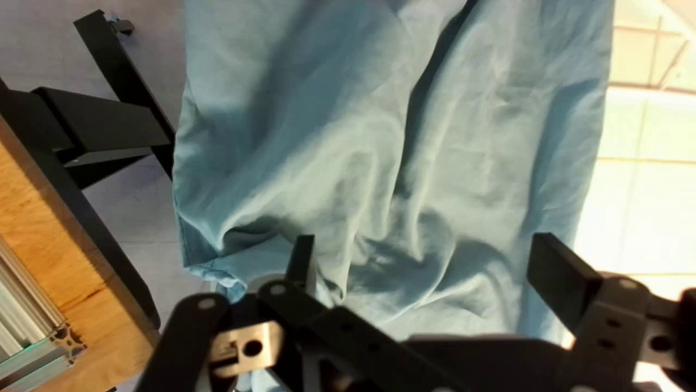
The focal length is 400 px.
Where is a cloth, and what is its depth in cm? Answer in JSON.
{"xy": [348, 142], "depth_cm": 27.5}
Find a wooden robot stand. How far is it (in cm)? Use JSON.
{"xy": [82, 294], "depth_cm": 41.2}
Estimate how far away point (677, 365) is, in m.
0.113
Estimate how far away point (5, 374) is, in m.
0.373
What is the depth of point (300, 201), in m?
0.287
